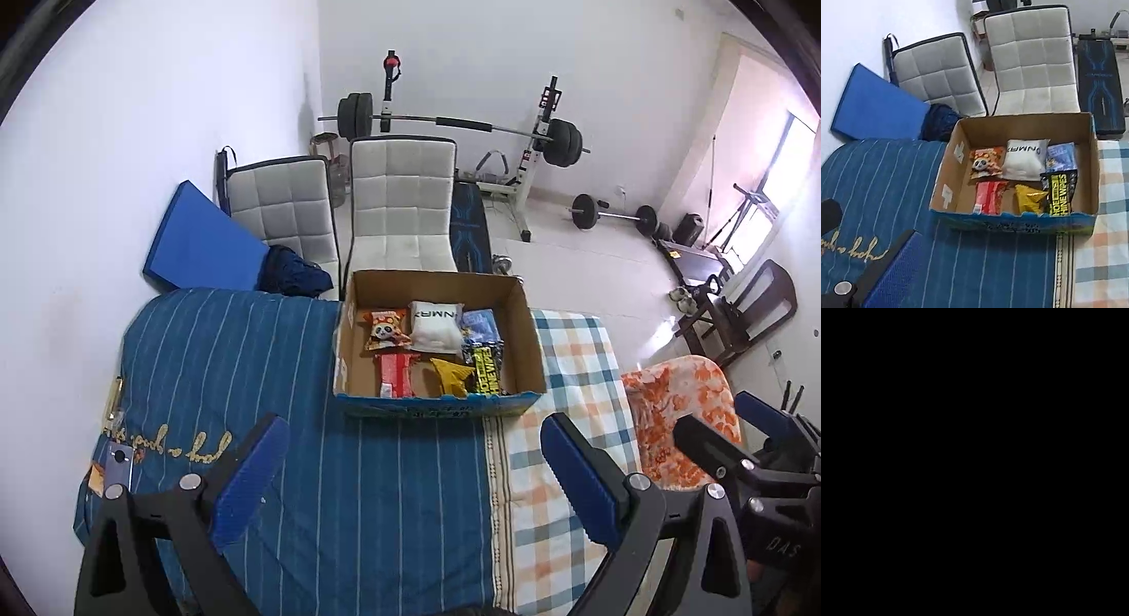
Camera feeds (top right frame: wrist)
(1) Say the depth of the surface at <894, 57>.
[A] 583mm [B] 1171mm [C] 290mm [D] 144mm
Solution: [B] 1171mm
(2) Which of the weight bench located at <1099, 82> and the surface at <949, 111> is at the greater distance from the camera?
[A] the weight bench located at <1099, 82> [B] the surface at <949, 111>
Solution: [A] the weight bench located at <1099, 82>
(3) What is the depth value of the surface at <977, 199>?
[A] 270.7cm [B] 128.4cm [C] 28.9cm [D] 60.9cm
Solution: [D] 60.9cm
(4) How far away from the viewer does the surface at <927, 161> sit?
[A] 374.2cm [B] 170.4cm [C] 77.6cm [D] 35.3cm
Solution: [C] 77.6cm
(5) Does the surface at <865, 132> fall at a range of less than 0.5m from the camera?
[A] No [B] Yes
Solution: [A] No
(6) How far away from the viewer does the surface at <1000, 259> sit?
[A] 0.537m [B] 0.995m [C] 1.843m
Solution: [A] 0.537m
